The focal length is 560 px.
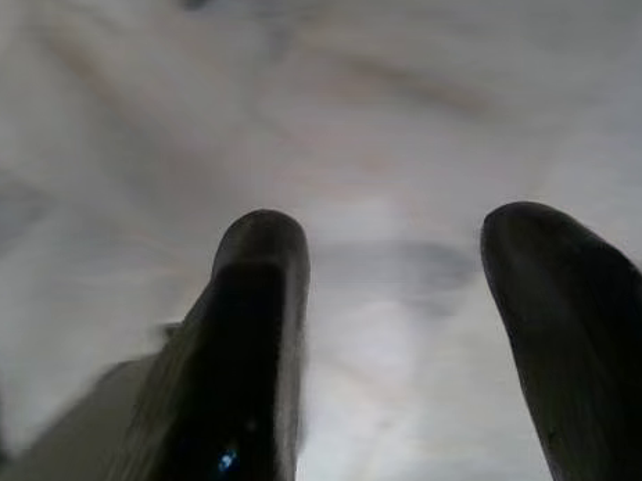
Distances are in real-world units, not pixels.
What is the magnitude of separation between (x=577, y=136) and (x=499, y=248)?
679 millimetres

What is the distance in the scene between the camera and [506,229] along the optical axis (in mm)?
94

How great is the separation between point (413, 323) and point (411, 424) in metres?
0.109

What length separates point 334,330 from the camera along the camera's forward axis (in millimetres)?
621

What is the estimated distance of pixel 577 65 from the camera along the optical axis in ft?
2.307

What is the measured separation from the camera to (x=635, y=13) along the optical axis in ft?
2.324

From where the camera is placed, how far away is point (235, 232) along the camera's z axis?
0.324 ft

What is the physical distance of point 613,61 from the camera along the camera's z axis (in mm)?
705

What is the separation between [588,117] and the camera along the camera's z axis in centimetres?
69.7

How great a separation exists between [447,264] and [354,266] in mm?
105

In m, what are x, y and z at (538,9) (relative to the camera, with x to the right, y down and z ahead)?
(0.283, -0.300, 0.706)

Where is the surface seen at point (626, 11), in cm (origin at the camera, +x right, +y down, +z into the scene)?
(39.7, -29.7, 70.8)

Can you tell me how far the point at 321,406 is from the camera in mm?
617

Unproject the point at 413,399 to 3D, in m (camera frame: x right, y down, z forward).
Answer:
(0.101, 0.173, 0.624)

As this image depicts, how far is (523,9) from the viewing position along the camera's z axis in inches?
27.77
